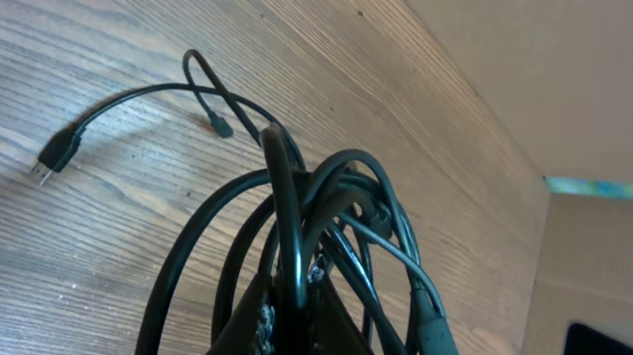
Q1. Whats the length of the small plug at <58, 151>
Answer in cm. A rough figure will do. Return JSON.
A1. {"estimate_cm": 4}

